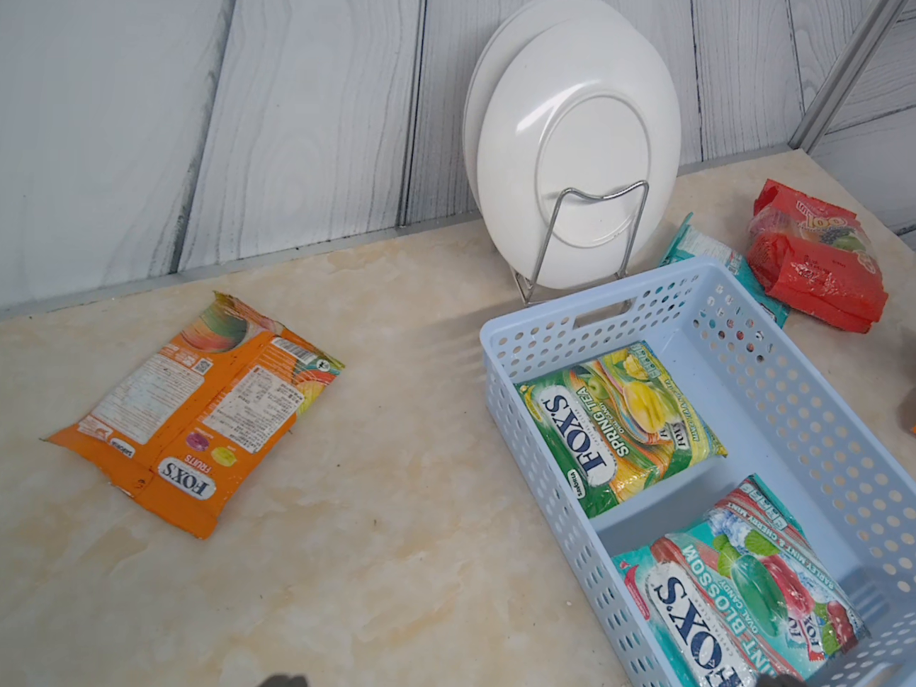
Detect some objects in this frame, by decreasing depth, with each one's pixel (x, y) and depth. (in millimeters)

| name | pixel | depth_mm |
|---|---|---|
| colorful candy bag | [688, 243] | 541 |
| red snack bag | [810, 255] | 501 |
| colorful candy bag | [618, 425] | 405 |
| white plate | [589, 105] | 366 |

